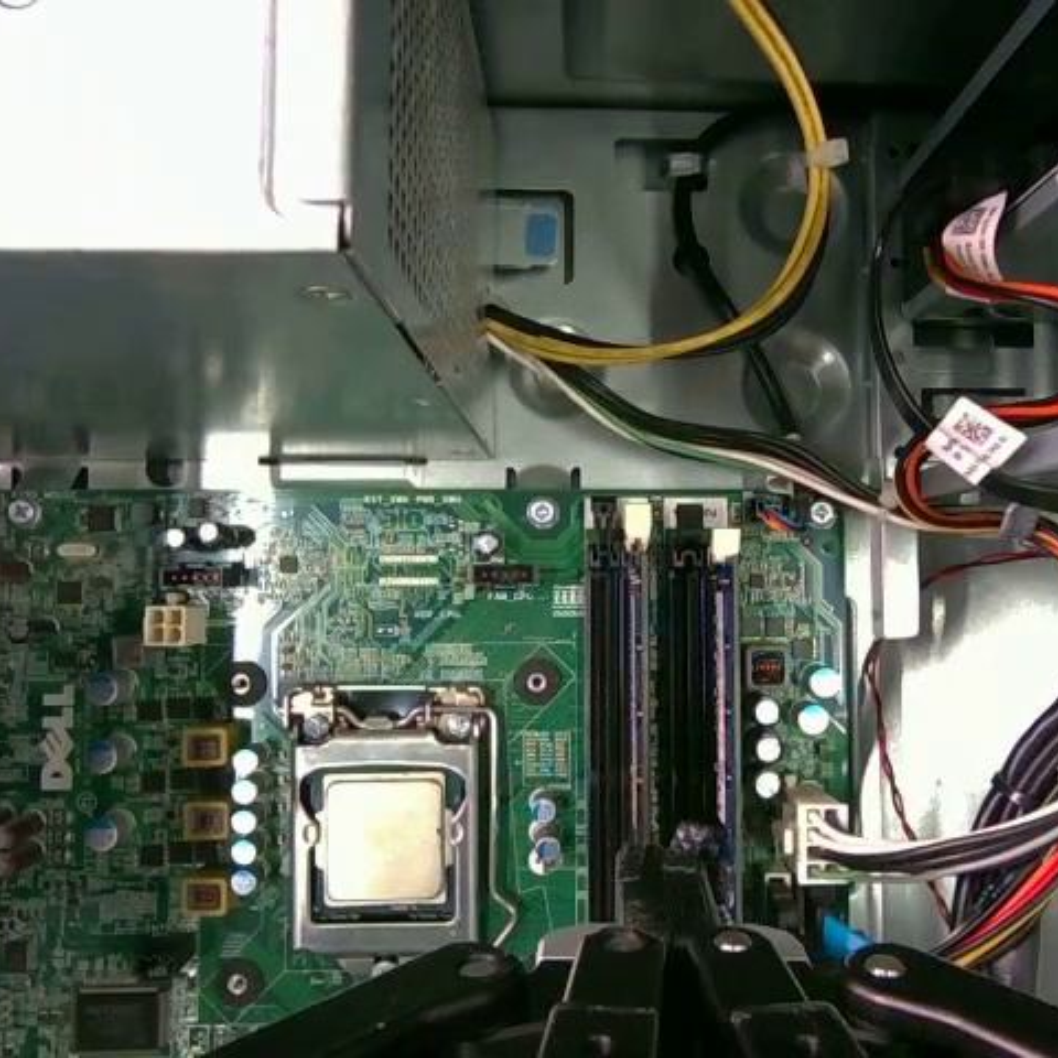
Prompt: I'd like the distance from the camera to the square silver processor socket near (x=382, y=854). Answer in inches. Roughly is fine. Just the number.
Response: 8

Prompt: 0.7 in wide hole, the square silver processor socket near (x=382, y=854) pass or not
Response: No

Prompt: What is the distance between the camera and the large green motherboard near (x=173, y=682) (inches)? Roughly is fine. Just the number.
Response: 9

